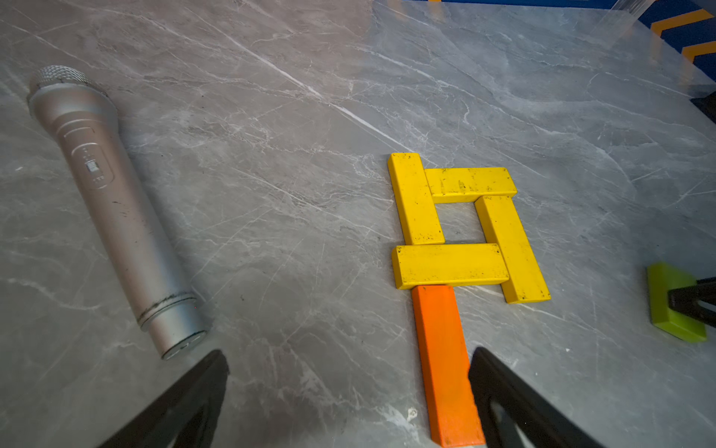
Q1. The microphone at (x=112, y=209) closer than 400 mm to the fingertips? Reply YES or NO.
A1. YES

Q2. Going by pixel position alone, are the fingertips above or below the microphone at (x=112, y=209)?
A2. below

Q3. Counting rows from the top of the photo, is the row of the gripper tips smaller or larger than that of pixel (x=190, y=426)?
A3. smaller

